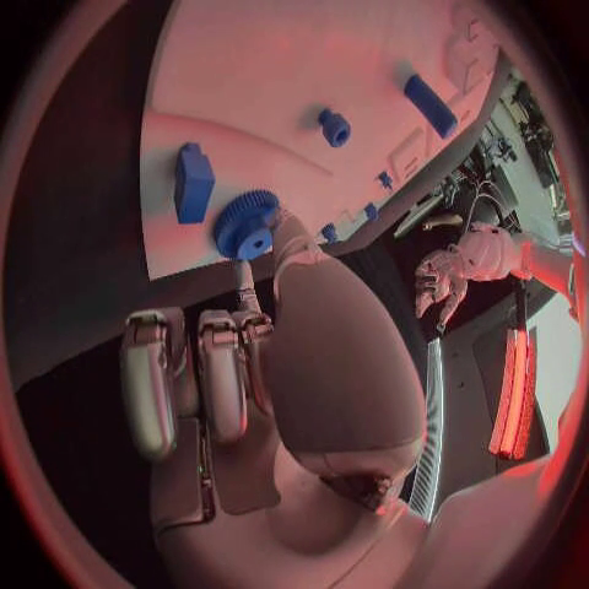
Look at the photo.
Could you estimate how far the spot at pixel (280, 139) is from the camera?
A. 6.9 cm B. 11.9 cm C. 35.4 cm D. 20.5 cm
A. 6.9 cm
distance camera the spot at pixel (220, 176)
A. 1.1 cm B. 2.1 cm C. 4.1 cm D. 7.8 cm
D. 7.8 cm
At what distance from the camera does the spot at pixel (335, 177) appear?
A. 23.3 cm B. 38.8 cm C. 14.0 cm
C. 14.0 cm
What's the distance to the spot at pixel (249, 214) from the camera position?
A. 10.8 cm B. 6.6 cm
A. 10.8 cm
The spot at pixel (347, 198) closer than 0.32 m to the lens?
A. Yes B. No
A. Yes
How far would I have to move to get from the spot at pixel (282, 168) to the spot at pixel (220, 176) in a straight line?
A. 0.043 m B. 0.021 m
A. 0.043 m
